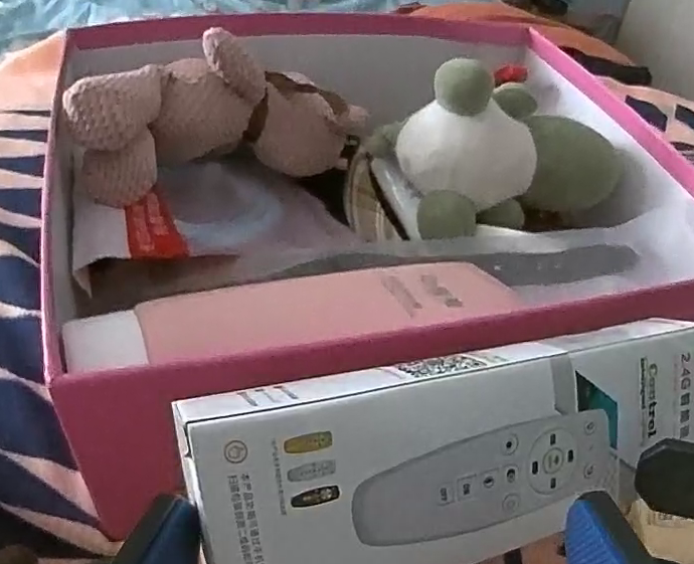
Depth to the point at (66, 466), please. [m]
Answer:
About 0.229 m
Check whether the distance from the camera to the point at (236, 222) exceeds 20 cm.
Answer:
Yes
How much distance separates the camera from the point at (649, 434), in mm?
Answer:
About 148 mm
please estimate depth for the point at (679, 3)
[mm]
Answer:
About 1992 mm
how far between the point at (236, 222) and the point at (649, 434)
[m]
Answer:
About 0.221 m
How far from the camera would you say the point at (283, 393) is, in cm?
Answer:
About 12.4 cm
